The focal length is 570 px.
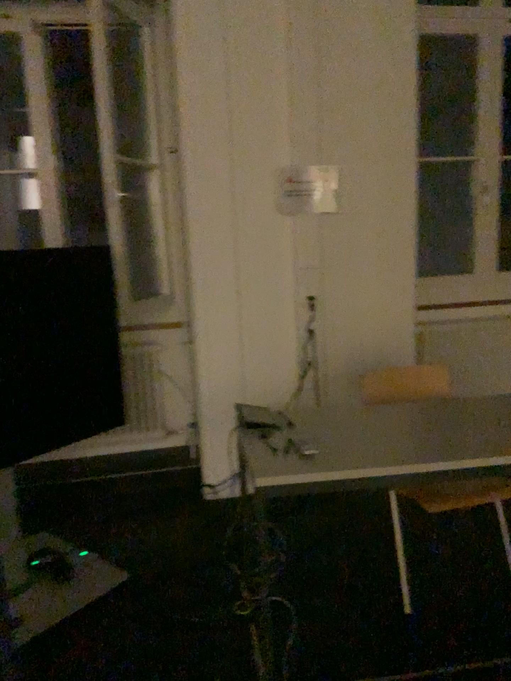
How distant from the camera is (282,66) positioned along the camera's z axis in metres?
2.81

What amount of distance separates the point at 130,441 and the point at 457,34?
313 cm

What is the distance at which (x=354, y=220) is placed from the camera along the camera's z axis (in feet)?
9.84

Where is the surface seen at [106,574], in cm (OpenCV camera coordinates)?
(-61, 100, 237)

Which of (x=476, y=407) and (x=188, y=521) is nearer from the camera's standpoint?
(x=476, y=407)

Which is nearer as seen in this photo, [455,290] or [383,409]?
[383,409]

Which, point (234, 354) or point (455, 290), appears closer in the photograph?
point (234, 354)

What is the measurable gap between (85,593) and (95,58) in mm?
2366

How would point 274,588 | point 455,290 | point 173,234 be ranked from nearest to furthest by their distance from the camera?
point 274,588, point 173,234, point 455,290

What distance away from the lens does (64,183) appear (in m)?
3.19

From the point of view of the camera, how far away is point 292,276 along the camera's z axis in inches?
118

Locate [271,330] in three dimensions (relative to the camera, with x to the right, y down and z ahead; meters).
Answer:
(0.09, -0.02, 3.04)

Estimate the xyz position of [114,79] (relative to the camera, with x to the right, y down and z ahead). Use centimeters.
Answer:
(-75, -136, 307)

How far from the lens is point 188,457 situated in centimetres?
350

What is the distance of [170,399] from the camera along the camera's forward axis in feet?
11.7

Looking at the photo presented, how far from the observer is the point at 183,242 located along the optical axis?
3375mm

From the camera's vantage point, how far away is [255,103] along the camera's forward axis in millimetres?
2828

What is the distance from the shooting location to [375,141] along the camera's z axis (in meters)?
2.94

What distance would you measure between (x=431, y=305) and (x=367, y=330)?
802mm

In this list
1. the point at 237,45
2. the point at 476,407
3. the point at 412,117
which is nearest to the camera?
the point at 476,407

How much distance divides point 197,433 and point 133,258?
1072 millimetres

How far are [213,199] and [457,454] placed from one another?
1.70 meters

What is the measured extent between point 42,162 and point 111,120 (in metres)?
0.55
